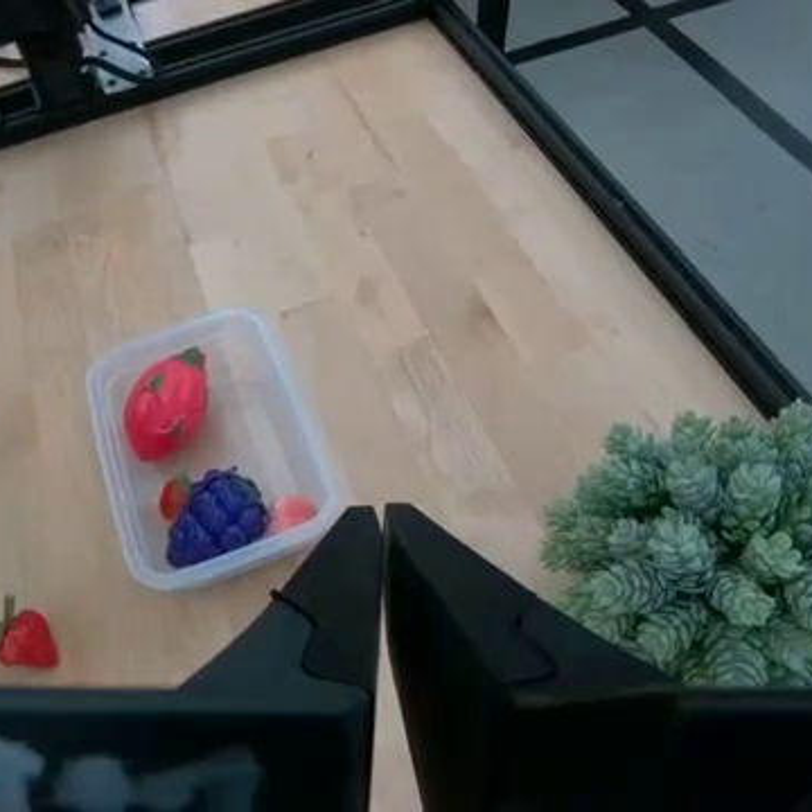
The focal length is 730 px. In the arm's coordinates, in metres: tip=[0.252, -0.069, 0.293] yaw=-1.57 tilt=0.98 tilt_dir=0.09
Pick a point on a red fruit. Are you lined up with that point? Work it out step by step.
Red fruit: pixel (163, 409)
Going straight down, the gripper lands at: (413, 801)
Offset right in the picture ≈ -0.134 m
Offset up in the picture ≈ 0.211 m
Picture right, in the arm's axes = (cos(yaw), sin(yaw)) = (cos(-1.57), sin(-1.57)) = (0.001, -1.000)
Picture up, in the arm's axes = (-sin(yaw), cos(yaw)) = (1.000, 0.001)
Move = offset right × picture right + offset up × picture up = -0.134 × (0.001, -1.000) + 0.211 × (1.000, 0.001) = (0.211, 0.134) m
Goal = tip + move = (0.252, -0.069) + (0.211, 0.134) = (0.463, 0.065) m
Distance to move = √(0.211² + 0.134²) = 0.250 m
Lined up (within 0.02 m)? 0.250 ≥ 0.02, so no
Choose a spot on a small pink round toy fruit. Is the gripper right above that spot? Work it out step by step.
Small pink round toy fruit: pixel (294, 508)
Going straight down, the gripper lands at: (413, 801)
Offset right in the picture ≈ -0.055 m
Offset up in the picture ≈ 0.146 m
Picture right, in the arm's axes = (cos(yaw), sin(yaw)) = (cos(-1.57), sin(-1.57)) = (0.001, -1.000)
Picture up, in the arm's axes = (-sin(yaw), cos(yaw)) = (1.000, 0.001)
Move = offset right × picture right + offset up × picture up = -0.055 × (0.001, -1.000) + 0.146 × (1.000, 0.001) = (0.146, 0.055) m
Goal = tip + move = (0.252, -0.069) + (0.146, 0.055) = (0.398, -0.014) m
Distance to move = √(0.146² + 0.055²) = 0.156 m
Lined up (within 0.02 m)? 0.156 ≥ 0.02, so no
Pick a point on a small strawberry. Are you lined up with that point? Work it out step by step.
Small strawberry: pixel (19, 643)
Going straight down, the gripper lands at: (413, 801)
Offset right in the picture ≈ -0.208 m
Offset up in the picture ≈ 0.076 m
Picture right, in the arm's axes = (cos(yaw), sin(yaw)) = (cos(-1.57), sin(-1.57)) = (0.001, -1.000)
Picture up, in the arm's axes = (-sin(yaw), cos(yaw)) = (1.000, 0.001)
Move = offset right × picture right + offset up × picture up = -0.208 × (0.001, -1.000) + 0.076 × (1.000, 0.001) = (0.076, 0.208) m
Goal = tip + move = (0.252, -0.069) + (0.076, 0.208) = (0.328, 0.139) m
Distance to move = √(0.076² + 0.208²) = 0.221 m
Lined up (within 0.02 m)? 0.221 ≥ 0.02, so no
